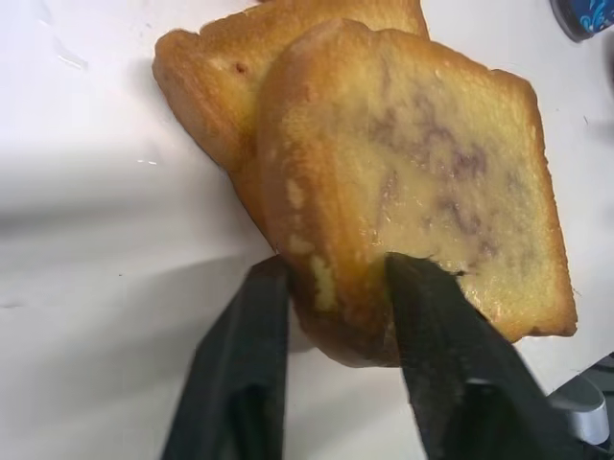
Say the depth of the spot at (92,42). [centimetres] 10.6 centimetres.
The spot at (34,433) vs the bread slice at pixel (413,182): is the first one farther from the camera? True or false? False.
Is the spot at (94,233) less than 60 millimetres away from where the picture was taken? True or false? False.
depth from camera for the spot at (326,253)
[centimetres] 8.6 centimetres.
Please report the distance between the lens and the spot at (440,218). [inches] 4.5 inches.
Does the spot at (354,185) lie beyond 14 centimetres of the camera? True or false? False.
